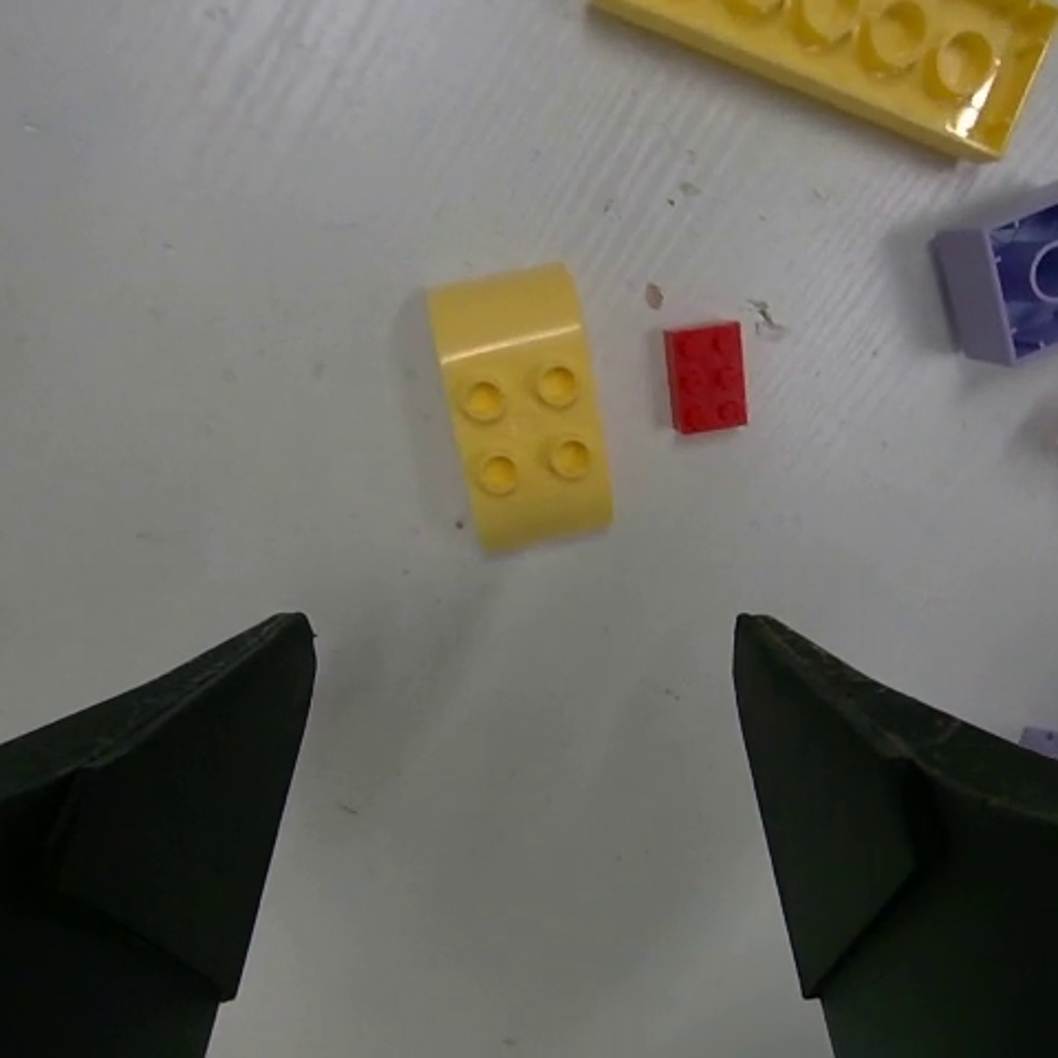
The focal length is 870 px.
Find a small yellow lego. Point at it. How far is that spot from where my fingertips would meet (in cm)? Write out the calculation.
Where the fingertips would meet: at (514, 635), depth ≈ 14.9 cm
Small yellow lego: at (510, 331), depth ≈ 17.9 cm
Ahead = object depth - fingertip depth = 17.9 - 14.9 = 3.0 cm
Right of the fingertips ≈ -0.2 cm
Down from the fingertips ≈ -6.0 cm
Total distance = √(ahead² + right² + down²) = √(3.0² + (-0.2)² + (-6.0)²) = 6.7 cm
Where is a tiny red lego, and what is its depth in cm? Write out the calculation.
Location: (706, 386)
Edges: (702, 326), (710, 429)
Span in pixels = √((710 - 702)² + (429 - 326)²) = 103 px
Actual span ≈ 2.3 cm
Depth = focal length · actual span / span in pixels = 870 · 2.3 / 103 = 19.4 cm
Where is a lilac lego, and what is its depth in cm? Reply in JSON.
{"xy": [1039, 274], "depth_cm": 19.3}
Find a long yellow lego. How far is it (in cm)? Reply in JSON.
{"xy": [942, 71], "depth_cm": 18.1}
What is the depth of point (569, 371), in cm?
17.9
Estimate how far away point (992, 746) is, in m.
0.087
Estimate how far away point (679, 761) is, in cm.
23.7
